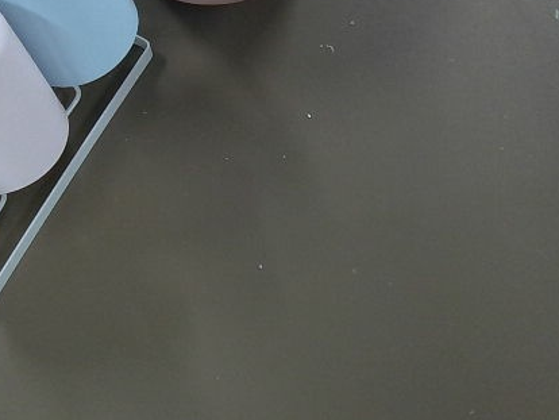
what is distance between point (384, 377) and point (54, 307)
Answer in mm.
212 mm
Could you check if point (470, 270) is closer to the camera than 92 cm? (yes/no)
Yes
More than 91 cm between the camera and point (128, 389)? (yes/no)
No
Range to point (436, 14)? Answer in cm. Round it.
46 cm
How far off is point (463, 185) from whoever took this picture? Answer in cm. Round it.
43 cm
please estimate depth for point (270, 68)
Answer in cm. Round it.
45 cm
